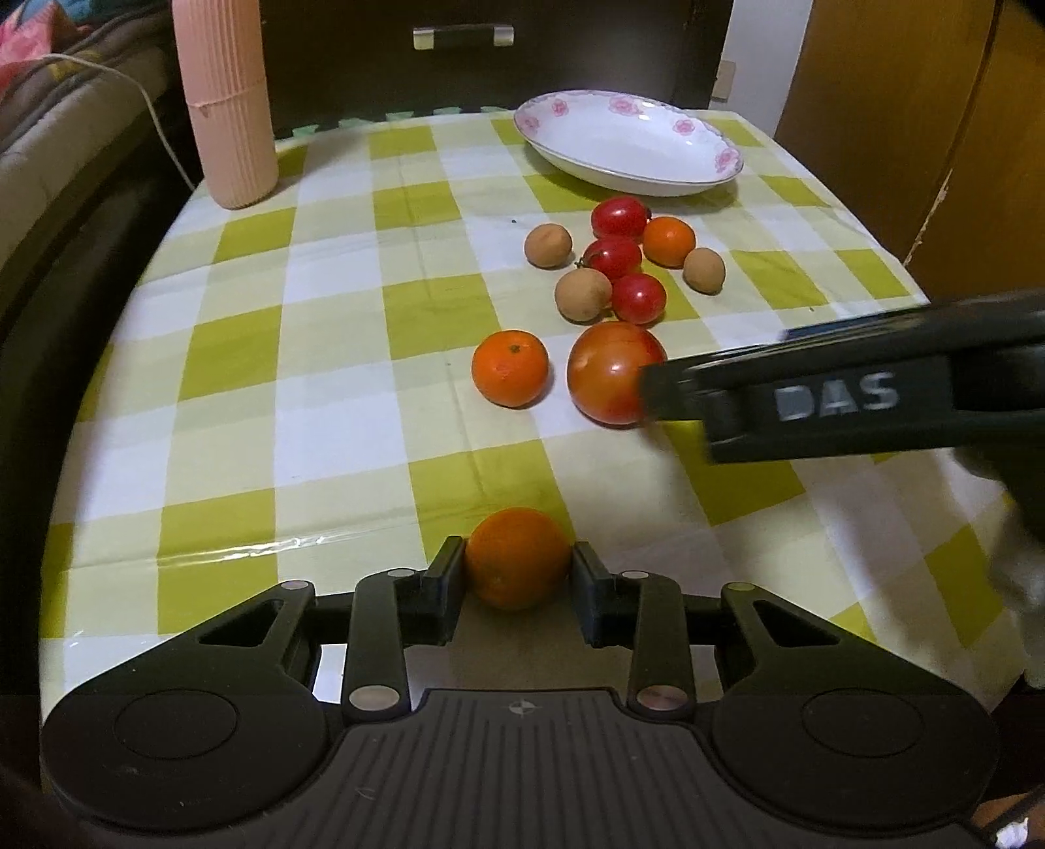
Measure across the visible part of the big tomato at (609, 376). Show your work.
True size ≈ 4.3 cm
Edges: (593, 420), (630, 323)
Apparent size = √((630 - 593)² + (420 - 323)²) = 104 px
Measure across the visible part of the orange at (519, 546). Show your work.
True size ≈ 3.3 cm
Edges: (503, 611), (529, 507)
Apparent size = √((529 - 503)² + (611 - 507)²) = 107 px
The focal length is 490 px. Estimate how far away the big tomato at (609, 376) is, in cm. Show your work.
Depth = focal length × true size / apparent size = 490 × 4.3 / 104 = 20.3 cm
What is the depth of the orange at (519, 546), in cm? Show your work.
Depth = focal length × true size / apparent size = 490 × 3.3 / 107 = 15.1 cm
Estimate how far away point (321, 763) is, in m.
0.047
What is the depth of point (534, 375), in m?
0.202
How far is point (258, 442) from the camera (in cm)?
19.1
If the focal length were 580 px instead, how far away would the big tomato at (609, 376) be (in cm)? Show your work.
Depth = focal length × true size / apparent size = 580 × 4.3 / 104 = 24.0 cm
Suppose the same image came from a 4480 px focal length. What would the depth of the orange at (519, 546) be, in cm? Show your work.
Depth = focal length × true size / apparent size = 4480 × 3.3 / 107 = 138.2 cm
